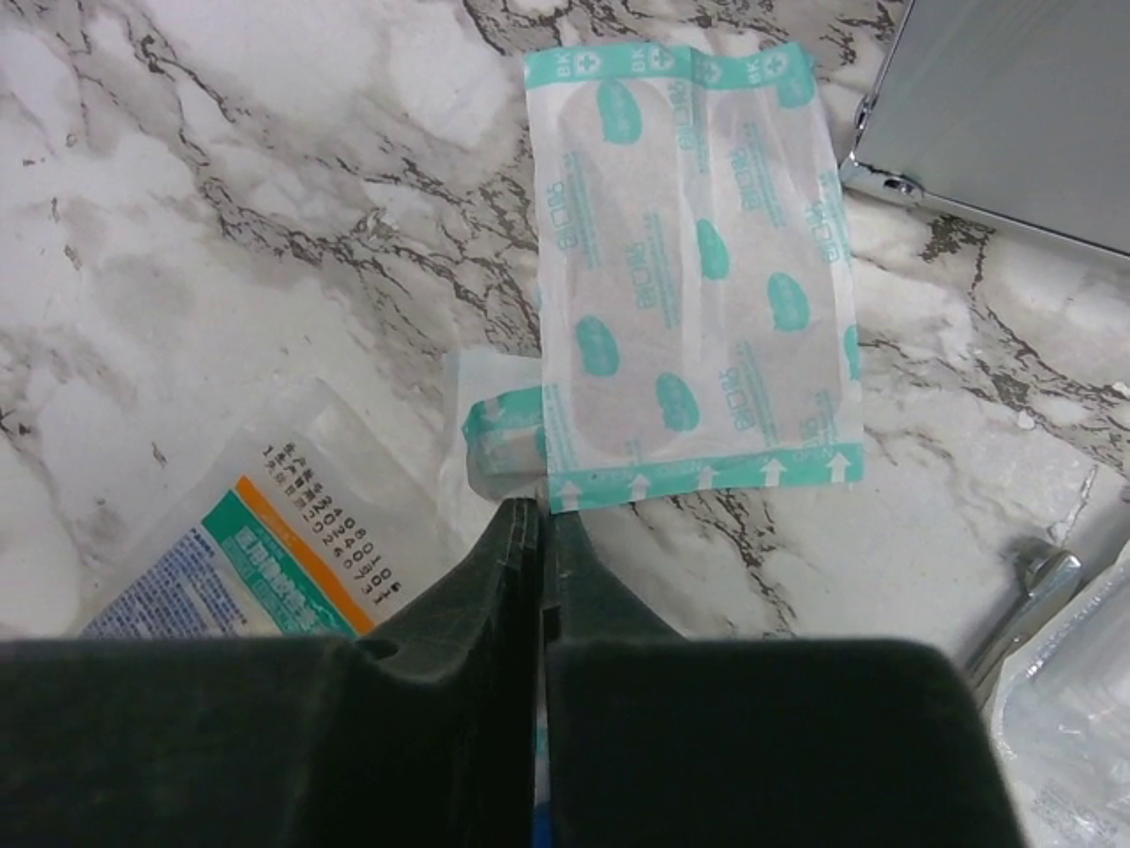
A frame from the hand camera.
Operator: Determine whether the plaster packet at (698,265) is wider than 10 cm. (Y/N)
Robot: N
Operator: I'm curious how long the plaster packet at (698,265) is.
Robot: roughly 0.089 m
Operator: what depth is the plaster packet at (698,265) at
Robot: roughly 0.141 m
